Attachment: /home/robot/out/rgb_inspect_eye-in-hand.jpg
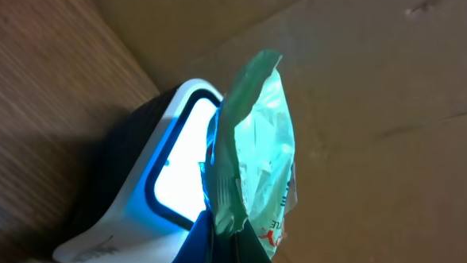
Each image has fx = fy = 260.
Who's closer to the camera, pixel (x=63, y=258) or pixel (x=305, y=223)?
pixel (x=63, y=258)
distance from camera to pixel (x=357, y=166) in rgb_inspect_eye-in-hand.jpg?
approximately 26.4 cm
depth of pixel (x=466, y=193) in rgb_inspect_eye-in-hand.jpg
approximately 25.0 cm
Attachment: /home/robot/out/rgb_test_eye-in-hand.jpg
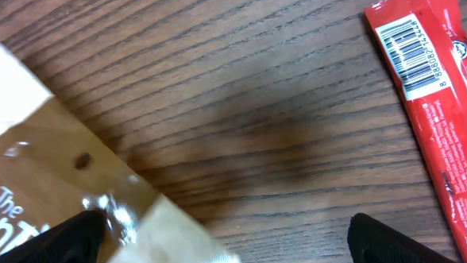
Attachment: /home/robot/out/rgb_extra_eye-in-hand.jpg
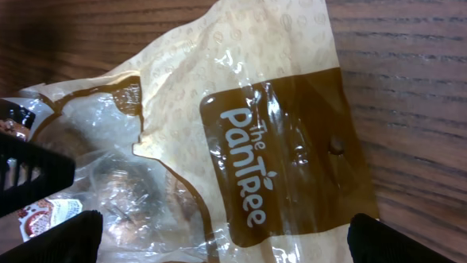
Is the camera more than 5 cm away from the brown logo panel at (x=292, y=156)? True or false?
true
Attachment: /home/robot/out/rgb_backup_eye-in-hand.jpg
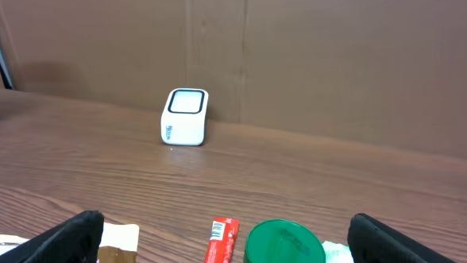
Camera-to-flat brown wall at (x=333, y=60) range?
approximately 54.1 cm
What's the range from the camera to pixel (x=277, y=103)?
approximately 61.3 cm
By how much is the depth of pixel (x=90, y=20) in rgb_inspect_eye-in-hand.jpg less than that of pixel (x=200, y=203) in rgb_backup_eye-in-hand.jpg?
16.3 cm
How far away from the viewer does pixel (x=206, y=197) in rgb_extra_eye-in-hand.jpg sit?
approximately 13.6 cm
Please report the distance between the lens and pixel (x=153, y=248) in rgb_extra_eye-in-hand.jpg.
approximately 14.7 cm
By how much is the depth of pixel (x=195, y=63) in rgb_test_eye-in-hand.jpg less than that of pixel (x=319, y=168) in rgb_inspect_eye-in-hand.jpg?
15.1 cm
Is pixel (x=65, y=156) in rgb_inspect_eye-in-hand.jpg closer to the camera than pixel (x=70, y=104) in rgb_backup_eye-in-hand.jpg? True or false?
true
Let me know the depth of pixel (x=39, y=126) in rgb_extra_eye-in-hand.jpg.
approximately 15.6 cm
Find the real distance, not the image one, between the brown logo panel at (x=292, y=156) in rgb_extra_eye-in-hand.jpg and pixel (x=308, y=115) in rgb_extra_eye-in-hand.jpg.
approximately 2.1 cm
